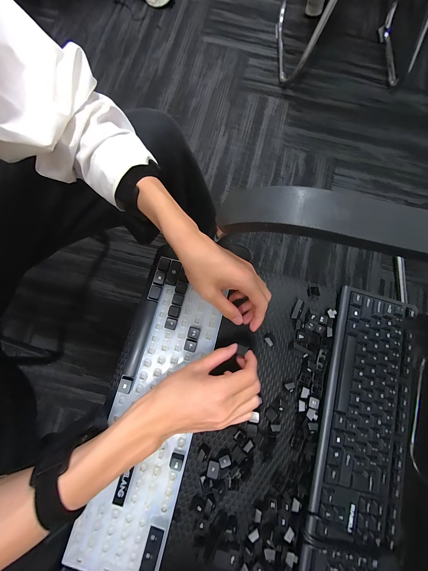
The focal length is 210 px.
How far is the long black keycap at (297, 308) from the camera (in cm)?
35.7
